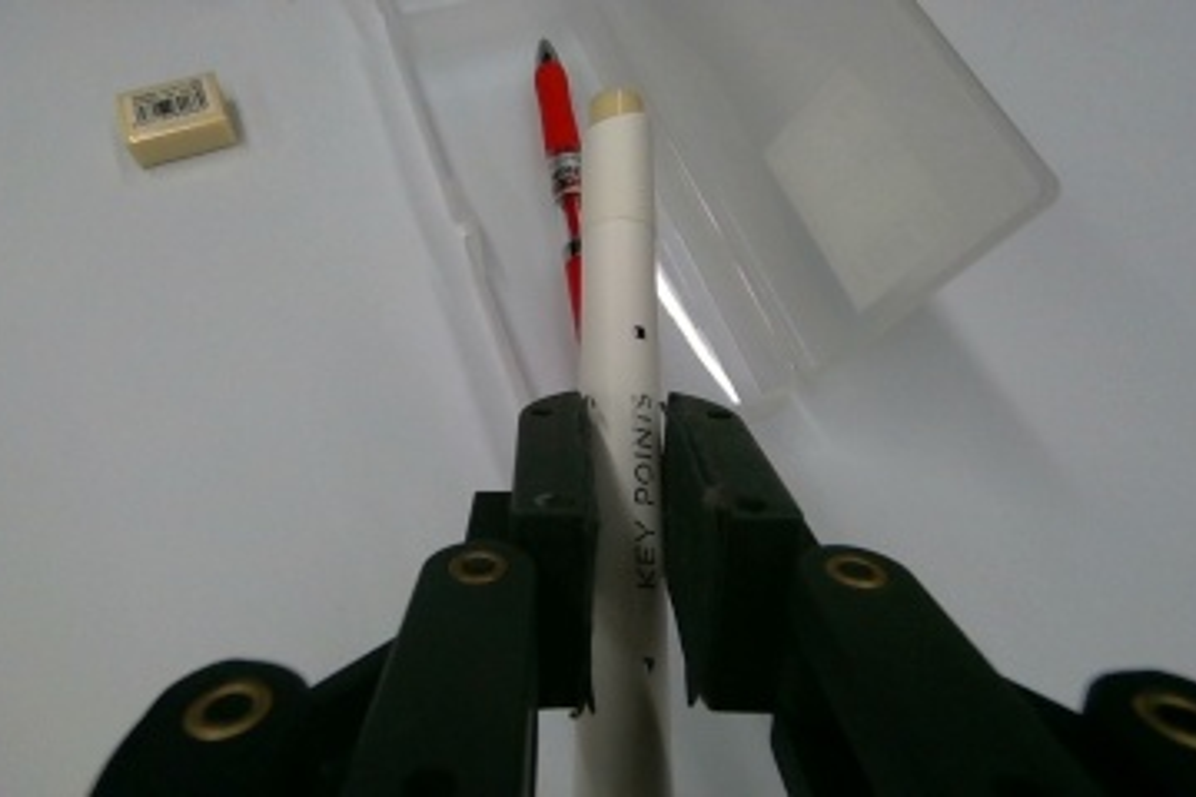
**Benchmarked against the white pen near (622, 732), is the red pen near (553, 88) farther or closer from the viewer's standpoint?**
Farther.

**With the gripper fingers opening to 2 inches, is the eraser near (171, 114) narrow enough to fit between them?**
Yes.

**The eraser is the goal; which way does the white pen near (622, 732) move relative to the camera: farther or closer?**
Farther.

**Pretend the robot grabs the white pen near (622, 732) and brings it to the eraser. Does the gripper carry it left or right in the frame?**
Left.

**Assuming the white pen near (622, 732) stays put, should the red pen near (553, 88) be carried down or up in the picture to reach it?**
Down.

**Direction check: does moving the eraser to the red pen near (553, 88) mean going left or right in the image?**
Right.

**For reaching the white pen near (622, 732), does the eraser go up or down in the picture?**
Down.

